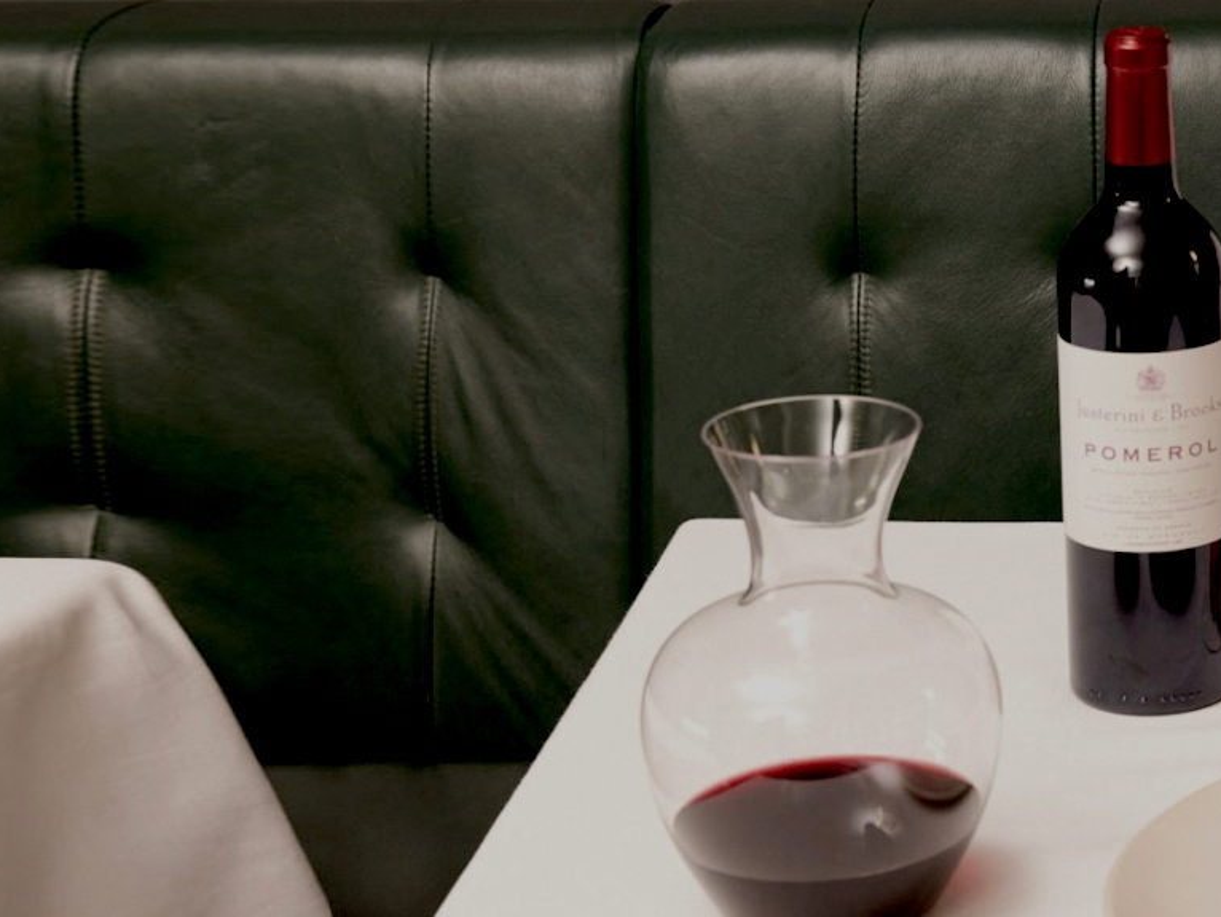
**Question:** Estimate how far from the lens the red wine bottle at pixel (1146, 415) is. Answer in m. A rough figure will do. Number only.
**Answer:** 1.3

